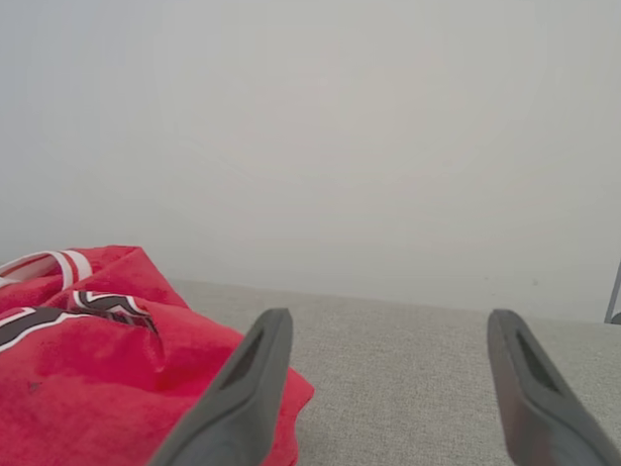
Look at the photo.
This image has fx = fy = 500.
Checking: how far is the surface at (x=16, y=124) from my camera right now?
Somewhere near 0.712 m.
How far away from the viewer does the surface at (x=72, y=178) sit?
Close to 0.722 m.
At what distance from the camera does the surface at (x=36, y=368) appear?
Looks like 0.208 m.
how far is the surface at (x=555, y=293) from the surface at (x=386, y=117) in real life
approx 0.316 m
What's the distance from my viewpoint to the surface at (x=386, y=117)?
I'd estimate 0.593 m.
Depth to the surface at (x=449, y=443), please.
Maybe 0.291 m.
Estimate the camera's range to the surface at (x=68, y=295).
0.253 m from the camera.
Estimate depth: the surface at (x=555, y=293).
0.622 m.
